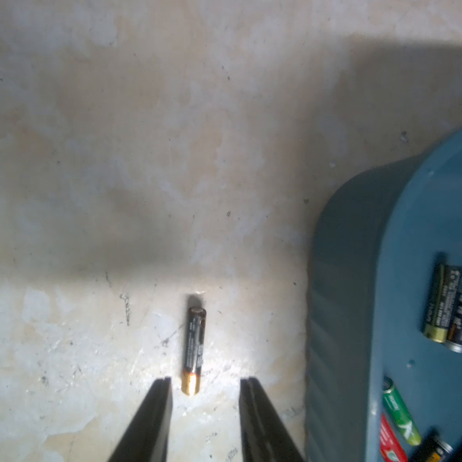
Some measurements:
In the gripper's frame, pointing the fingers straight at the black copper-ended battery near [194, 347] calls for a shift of 0.9 centimetres to the left and 2.2 centimetres down.
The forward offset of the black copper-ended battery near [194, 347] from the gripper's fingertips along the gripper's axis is 3.8 centimetres.
